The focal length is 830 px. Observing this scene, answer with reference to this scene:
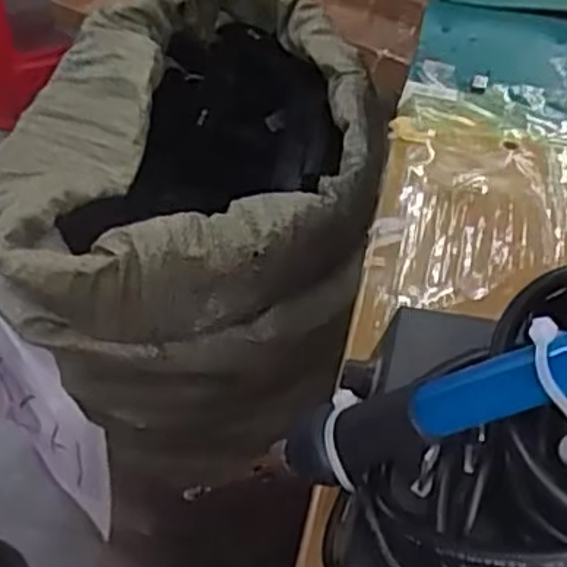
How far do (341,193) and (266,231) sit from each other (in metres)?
0.07

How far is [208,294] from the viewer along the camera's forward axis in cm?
57.1

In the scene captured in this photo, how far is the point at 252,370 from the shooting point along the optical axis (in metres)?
0.62

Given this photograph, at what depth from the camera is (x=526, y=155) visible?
0.41 metres

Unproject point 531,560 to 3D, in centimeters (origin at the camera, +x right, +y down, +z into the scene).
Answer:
(5.9, 6.6, 19.5)

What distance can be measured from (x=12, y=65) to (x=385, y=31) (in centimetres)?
70.3

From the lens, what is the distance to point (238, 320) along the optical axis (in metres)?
0.60

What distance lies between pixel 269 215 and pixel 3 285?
198 millimetres

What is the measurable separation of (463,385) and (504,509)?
39 mm

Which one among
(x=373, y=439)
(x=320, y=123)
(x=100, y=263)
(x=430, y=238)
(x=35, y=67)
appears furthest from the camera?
(x=35, y=67)

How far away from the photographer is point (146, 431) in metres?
0.65

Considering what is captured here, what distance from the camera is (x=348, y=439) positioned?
0.761 ft

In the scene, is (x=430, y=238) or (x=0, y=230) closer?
(x=430, y=238)

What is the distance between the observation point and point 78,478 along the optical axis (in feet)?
2.35

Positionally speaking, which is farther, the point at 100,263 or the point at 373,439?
the point at 100,263

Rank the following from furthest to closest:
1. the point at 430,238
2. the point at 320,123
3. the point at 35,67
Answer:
1. the point at 35,67
2. the point at 320,123
3. the point at 430,238

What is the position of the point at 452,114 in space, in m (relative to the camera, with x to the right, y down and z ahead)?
(0.088, -0.088, 0.435)

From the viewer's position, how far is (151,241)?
1.794ft

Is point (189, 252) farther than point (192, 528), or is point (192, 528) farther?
point (192, 528)

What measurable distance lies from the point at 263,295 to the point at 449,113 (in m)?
0.21

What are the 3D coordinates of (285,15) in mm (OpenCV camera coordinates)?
(2, -236, 741)

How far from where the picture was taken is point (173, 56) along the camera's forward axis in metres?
0.82

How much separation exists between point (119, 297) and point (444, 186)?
0.25 metres
